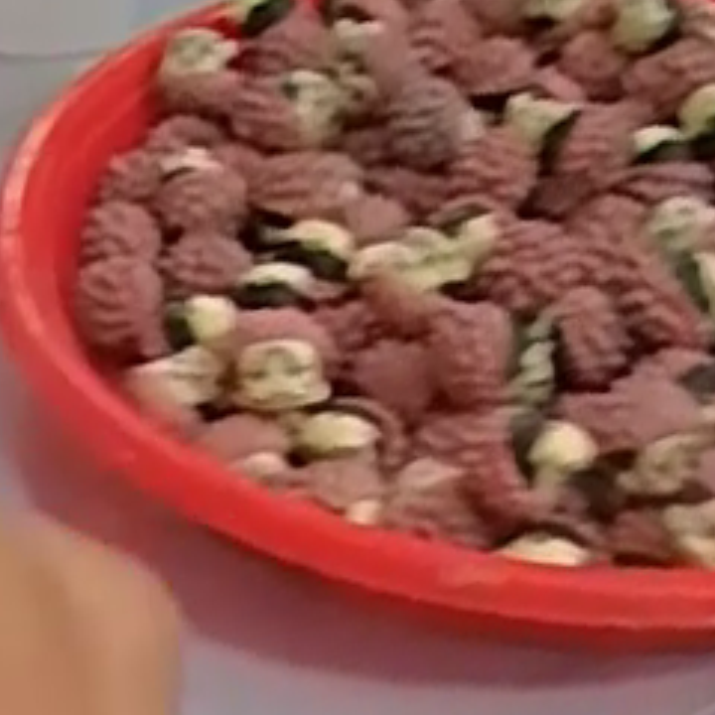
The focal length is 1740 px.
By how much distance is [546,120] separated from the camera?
37.0 cm

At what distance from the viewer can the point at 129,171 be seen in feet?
1.248

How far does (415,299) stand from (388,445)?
3.0 centimetres

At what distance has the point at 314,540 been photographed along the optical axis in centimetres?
27.9

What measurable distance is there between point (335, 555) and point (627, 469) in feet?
0.181

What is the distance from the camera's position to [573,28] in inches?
16.27

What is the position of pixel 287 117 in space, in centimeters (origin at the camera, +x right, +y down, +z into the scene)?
(-1.5, -5.2, 38.6)

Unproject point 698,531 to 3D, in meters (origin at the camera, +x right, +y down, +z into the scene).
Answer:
(0.056, 0.028, 0.280)

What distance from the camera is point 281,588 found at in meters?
0.302

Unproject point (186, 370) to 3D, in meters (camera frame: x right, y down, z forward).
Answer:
(-0.032, 0.003, 0.330)

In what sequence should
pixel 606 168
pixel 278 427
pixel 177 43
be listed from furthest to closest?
pixel 177 43 > pixel 606 168 > pixel 278 427

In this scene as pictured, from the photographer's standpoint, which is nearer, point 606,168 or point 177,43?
point 606,168

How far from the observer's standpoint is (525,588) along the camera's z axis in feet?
0.890

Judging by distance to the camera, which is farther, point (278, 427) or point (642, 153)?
point (642, 153)

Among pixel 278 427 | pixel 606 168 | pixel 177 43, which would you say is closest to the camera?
pixel 278 427

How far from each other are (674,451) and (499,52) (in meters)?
0.144

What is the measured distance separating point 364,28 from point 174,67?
45mm

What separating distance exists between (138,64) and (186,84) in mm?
13

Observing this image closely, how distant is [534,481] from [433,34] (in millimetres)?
163

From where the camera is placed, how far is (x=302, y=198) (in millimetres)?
370

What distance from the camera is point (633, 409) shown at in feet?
0.975

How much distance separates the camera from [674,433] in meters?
0.298
